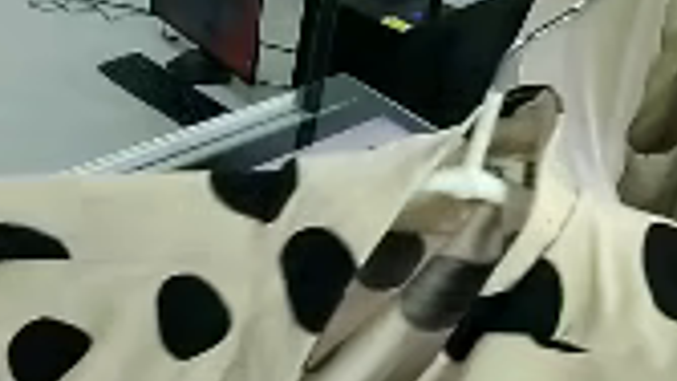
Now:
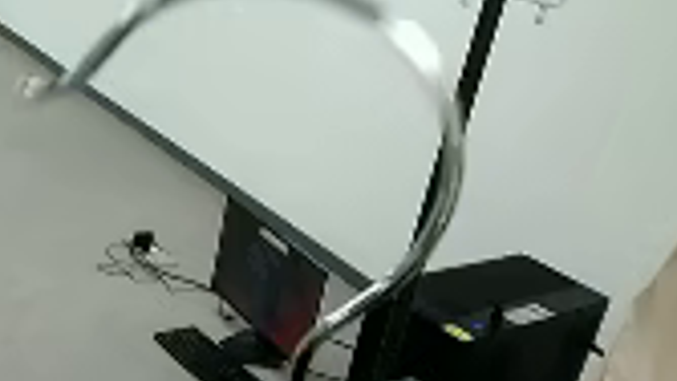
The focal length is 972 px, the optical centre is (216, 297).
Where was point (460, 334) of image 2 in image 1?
[400, 26]
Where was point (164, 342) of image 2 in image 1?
[109, 72]
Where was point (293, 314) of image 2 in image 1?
[236, 26]
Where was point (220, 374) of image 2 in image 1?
[171, 97]
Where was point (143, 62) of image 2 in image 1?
out of view
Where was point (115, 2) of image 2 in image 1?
out of view
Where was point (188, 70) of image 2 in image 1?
out of view
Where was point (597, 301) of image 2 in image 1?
out of view
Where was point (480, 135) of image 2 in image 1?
out of view
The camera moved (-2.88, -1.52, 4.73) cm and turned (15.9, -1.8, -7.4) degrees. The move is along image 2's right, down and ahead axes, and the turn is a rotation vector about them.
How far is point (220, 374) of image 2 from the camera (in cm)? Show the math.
Match in image 1: (171, 97)
Lens distortion: small
With the camera's turn undone = (171, 97) rotated by (-15.9, 1.8, 7.4) degrees = (211, 367)
Parallax in x = 211 − 220 = -9 px, too small to triangulate
Estimated depth ≈ 251.9 cm
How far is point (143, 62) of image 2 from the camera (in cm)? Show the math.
Match in image 1: out of view, so can't triangulate
Estimated depth ≈ 399.5 cm
